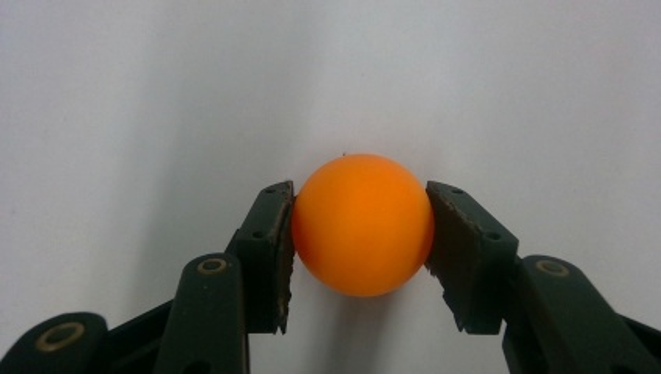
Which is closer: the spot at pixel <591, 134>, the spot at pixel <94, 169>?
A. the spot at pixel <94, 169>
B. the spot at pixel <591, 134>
B.
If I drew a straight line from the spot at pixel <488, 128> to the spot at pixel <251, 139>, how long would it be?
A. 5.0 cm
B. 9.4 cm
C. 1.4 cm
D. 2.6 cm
B.
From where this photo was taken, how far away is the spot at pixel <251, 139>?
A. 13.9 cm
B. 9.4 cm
A.
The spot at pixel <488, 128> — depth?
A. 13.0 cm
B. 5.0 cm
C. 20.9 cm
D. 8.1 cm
A.
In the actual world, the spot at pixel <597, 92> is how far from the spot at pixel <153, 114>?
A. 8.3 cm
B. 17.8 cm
B.
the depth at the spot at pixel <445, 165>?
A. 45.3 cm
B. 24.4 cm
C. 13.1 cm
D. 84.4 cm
C.
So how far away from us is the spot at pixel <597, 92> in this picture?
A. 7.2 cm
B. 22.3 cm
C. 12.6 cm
C.
